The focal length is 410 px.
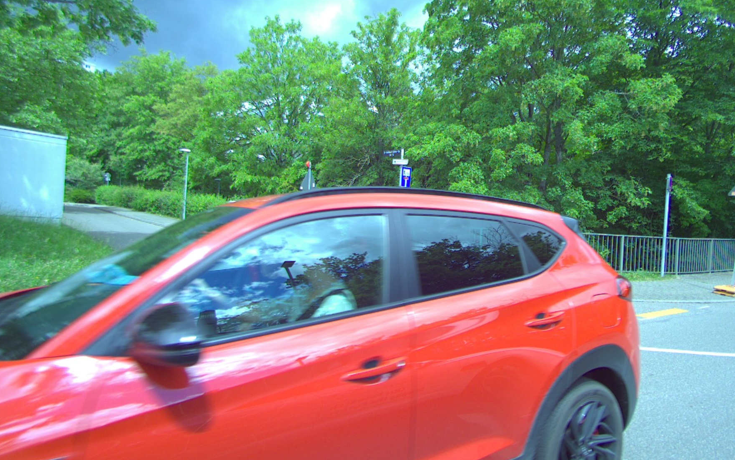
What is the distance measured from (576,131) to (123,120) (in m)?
56.8

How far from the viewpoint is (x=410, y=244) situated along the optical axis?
213 centimetres

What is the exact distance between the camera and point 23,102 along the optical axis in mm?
21600

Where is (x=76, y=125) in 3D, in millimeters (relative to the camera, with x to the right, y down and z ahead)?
(-16562, -5716, 23387)

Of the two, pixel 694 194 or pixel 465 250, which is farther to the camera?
pixel 694 194

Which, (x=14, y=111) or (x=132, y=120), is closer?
(x=14, y=111)

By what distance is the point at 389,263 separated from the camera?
2020mm

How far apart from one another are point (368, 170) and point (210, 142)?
1854 centimetres

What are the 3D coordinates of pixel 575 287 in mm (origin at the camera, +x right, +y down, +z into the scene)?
(1124, 300, 2209)

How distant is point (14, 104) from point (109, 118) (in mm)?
29888

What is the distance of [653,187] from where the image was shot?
49.6ft

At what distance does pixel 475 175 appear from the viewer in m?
13.2

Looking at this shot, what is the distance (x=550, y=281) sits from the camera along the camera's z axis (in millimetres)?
2201

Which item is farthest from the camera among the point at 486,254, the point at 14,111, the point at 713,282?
the point at 14,111

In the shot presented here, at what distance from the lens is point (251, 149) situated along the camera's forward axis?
26484mm

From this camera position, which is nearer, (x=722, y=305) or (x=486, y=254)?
(x=486, y=254)

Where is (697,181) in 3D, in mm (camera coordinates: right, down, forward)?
(11931, -1673, 14722)

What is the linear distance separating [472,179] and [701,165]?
31.5ft

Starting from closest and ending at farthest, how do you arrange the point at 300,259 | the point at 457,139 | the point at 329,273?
1. the point at 300,259
2. the point at 329,273
3. the point at 457,139

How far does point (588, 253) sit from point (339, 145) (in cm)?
2219

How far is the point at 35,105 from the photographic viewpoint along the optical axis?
844 inches

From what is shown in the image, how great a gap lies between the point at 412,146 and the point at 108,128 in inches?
1847

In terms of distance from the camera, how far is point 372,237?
1.71m
